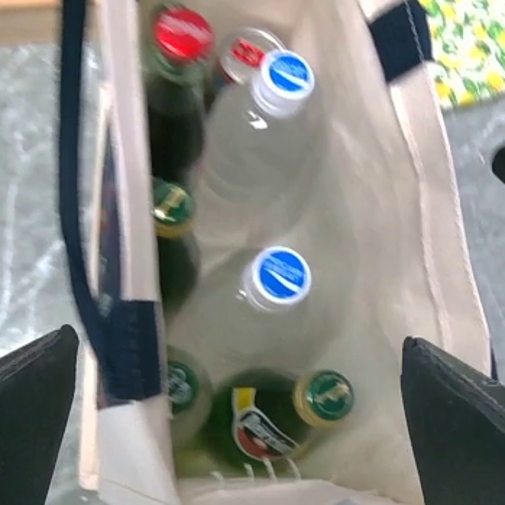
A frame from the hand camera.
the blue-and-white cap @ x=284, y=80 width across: 3.1 cm
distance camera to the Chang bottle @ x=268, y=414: 32.1 cm
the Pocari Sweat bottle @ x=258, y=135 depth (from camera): 34.0 cm
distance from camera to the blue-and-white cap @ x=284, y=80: 31.1 cm
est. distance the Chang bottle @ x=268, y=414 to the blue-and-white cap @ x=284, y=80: 18.7 cm
